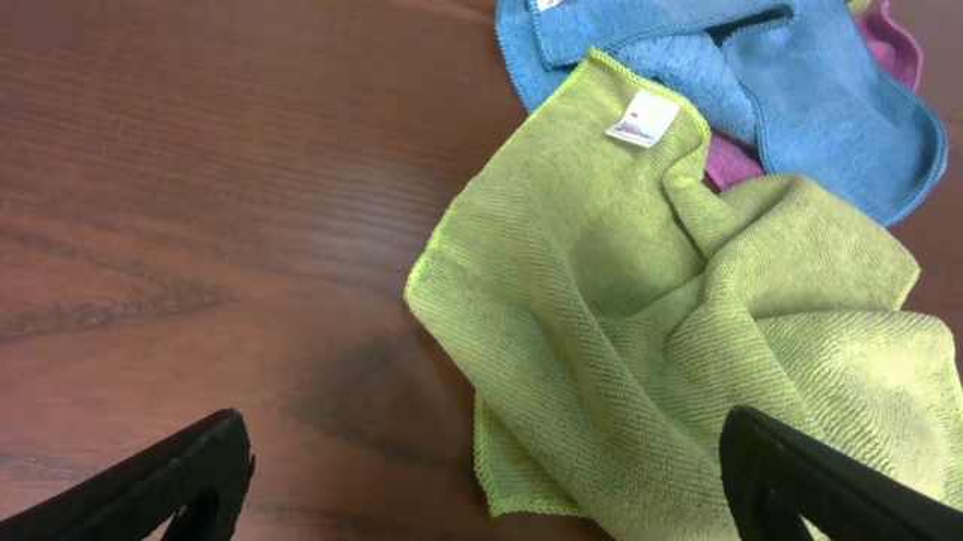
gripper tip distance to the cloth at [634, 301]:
137 mm.
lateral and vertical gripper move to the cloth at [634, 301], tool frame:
Right: 68 mm / down: 30 mm.
